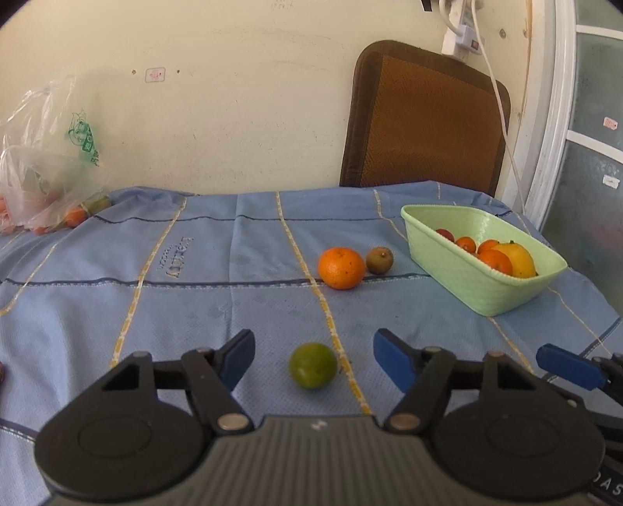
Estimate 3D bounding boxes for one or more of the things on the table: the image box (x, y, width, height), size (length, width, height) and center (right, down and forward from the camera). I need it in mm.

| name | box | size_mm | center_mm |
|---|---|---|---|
| green lime | [289, 343, 49, 46] | [27, 19, 21] | [1, 67, 156] |

